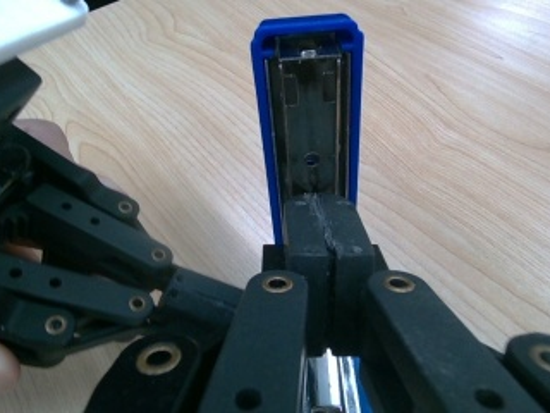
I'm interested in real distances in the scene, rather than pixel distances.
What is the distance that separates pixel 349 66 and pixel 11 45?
72 millimetres

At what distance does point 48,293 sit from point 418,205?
0.176 metres

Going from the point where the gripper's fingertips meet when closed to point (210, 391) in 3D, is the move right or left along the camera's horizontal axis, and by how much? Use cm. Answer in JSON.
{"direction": "left", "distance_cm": 2.0}

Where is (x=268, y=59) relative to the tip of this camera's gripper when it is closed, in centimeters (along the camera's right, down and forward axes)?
(-1.4, -4.1, -2.4)

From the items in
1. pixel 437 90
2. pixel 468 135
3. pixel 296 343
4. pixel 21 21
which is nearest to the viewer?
pixel 296 343

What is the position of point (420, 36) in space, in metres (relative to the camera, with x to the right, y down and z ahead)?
(0.118, -0.137, 0.297)

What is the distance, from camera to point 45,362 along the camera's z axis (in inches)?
4.24

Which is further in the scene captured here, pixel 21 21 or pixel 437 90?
pixel 437 90

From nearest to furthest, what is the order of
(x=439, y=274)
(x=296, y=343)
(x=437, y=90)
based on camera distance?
1. (x=296, y=343)
2. (x=439, y=274)
3. (x=437, y=90)

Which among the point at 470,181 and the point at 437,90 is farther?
the point at 437,90

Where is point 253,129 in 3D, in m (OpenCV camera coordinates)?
(-0.014, -0.051, 0.251)

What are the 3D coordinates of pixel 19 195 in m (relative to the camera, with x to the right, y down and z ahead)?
(-0.080, -0.004, 0.118)

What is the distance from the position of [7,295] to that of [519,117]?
0.920 feet

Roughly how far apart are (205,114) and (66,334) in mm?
190

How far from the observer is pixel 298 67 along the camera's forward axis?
8.9 cm

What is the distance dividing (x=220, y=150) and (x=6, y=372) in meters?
0.168

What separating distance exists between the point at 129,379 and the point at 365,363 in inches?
1.77

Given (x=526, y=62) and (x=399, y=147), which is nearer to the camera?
(x=399, y=147)

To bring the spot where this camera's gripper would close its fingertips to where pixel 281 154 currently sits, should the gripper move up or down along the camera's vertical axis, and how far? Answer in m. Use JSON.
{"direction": "up", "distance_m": 0.021}

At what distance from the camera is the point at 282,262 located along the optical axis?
0.083m

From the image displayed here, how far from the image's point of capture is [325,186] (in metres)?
0.109

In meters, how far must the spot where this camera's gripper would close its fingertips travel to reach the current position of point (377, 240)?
0.094

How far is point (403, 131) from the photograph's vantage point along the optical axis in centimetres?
23.9

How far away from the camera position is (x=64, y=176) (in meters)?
0.126

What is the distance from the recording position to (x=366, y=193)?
0.213 m

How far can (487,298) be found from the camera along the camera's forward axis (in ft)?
0.566

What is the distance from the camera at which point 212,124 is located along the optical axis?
257mm
